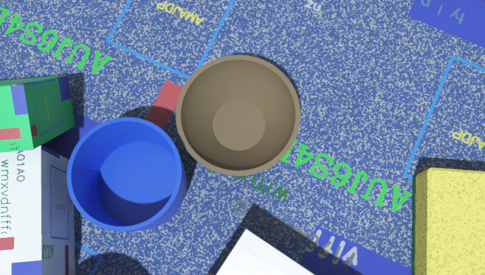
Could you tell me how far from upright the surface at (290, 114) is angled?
26°
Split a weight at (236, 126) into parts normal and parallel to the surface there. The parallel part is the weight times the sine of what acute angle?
0°
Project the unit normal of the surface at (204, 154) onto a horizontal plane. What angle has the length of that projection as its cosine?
27°
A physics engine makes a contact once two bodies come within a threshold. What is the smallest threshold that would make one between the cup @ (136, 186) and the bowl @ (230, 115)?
0.5 centimetres
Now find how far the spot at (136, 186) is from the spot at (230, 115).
8.1 centimetres
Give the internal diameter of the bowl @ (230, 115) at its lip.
7.4 centimetres
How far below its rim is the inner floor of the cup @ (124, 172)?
4.7 centimetres
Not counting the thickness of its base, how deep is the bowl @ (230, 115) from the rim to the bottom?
2.9 centimetres
